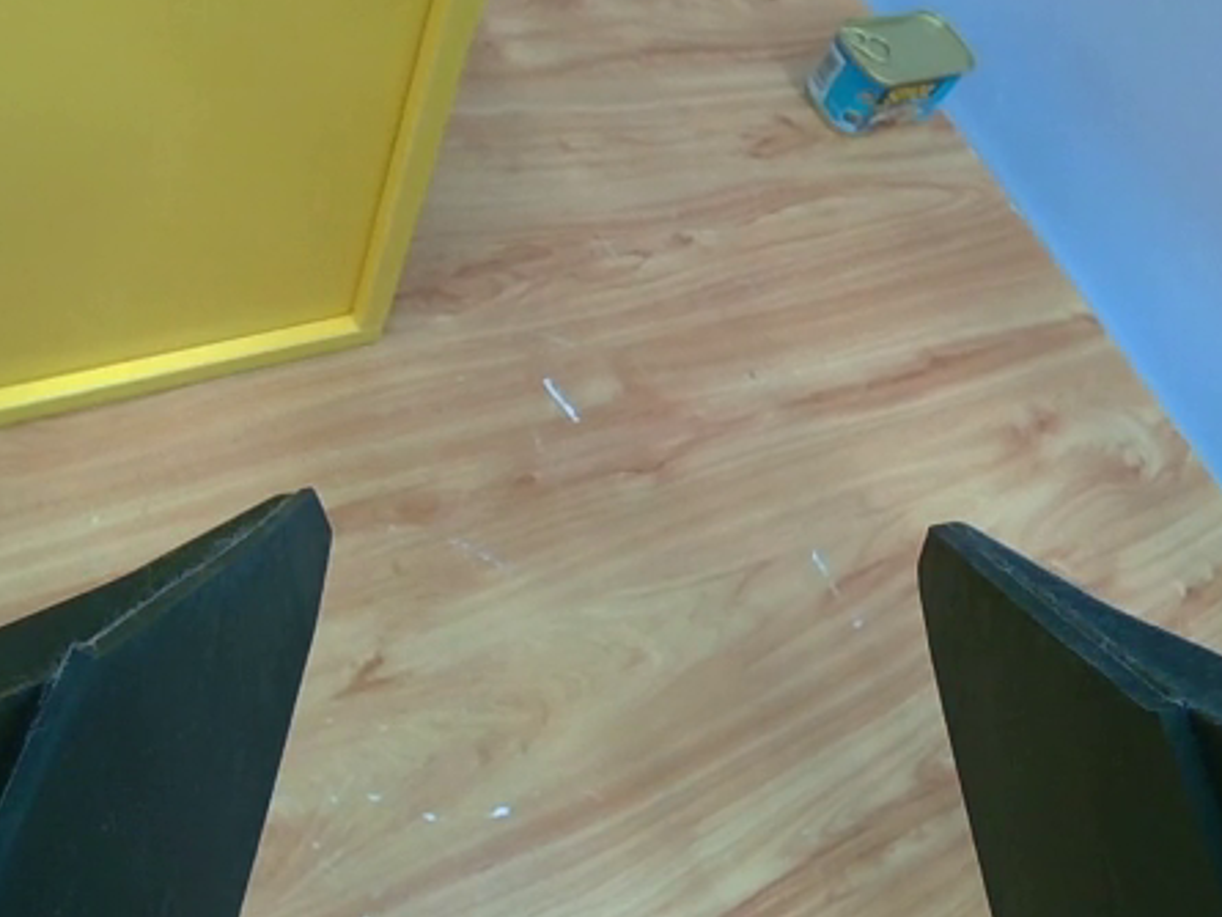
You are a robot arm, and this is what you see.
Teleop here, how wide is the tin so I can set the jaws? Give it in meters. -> 0.065 meters
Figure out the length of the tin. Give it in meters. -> 0.110 meters
